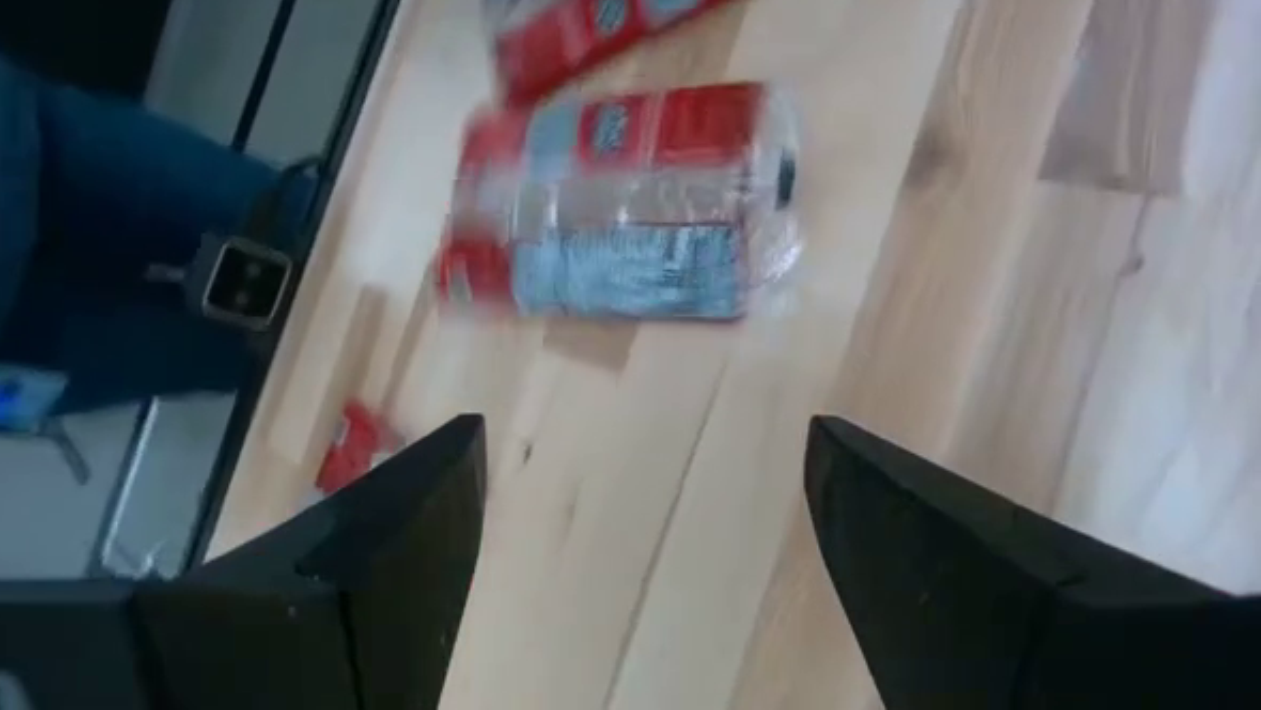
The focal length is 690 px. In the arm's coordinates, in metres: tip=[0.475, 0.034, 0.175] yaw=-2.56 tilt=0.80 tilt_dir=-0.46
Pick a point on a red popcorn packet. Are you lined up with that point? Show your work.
Red popcorn packet: pixel (584, 1)
Spot straight below the gripper: (821, 502)
Offset right in the picture ≈ -0.093 m
Offset up in the picture ≈ 0.257 m
Picture right, in the arm's axes = (cos(yaw), sin(yaw)) = (cos(-2.56), sin(-2.56)) = (-0.836, -0.549)
Picture up, in the arm's axes = (-sin(yaw), cos(yaw)) = (0.549, -0.836)
Move = offset right × picture right + offset up × picture up = -0.093 × (-0.836, -0.549) + 0.257 × (0.549, -0.836) = (0.219, -0.164) m
New position = tip + move = (0.475, 0.034) + (0.219, -0.164) = (0.694, -0.130) m
Length of the move = √(0.219² + (-0.164)²) = 0.274 m
Lined up (within 0.02 m)? 0.274 ≥ 0.02, so no
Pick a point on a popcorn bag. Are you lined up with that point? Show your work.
Popcorn bag: pixel (623, 217)
Spot straight below the gripper: (821, 502)
Offset right in the picture ≈ -0.077 m
Offset up in the picture ≈ 0.132 m
Picture right, in the arm's axes = (cos(yaw), sin(yaw)) = (cos(-2.56), sin(-2.56)) = (-0.836, -0.549)
Picture up, in the arm's axes = (-sin(yaw), cos(yaw)) = (0.549, -0.836)
Move = offset right × picture right + offset up × picture up = -0.077 × (-0.836, -0.549) + 0.132 × (0.549, -0.836) = (0.137, -0.068) m
New position = tip + move = (0.475, 0.034) + (0.137, -0.068) = (0.612, -0.034) m
Length of the move = √(0.137² + (-0.068)²) = 0.153 m
Lined up (within 0.02 m)? 0.153 ≥ 0.02, so no
